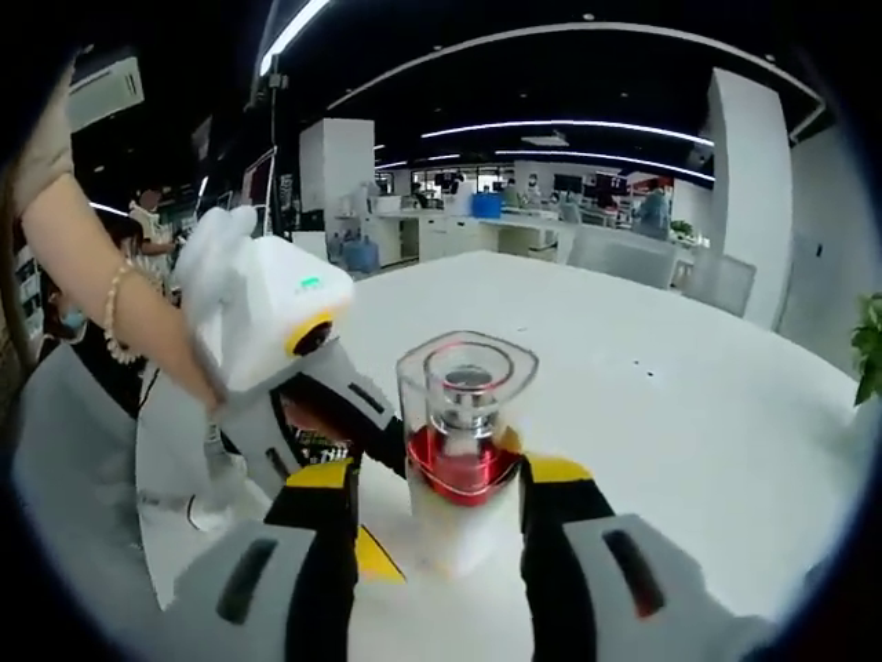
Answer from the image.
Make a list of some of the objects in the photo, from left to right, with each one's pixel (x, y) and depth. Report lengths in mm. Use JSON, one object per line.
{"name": "blue water jug", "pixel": [335, 244], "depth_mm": 3932}
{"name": "blue water jug", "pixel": [371, 251], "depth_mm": 3493}
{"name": "white cabinet", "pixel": [444, 236], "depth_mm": 2836}
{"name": "blue storage bin", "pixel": [488, 206], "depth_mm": 2684}
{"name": "white air conditioner", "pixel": [557, 139], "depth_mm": 4277}
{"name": "gray office chair", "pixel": [569, 213], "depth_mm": 2963}
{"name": "gray office chair", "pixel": [647, 261], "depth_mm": 812}

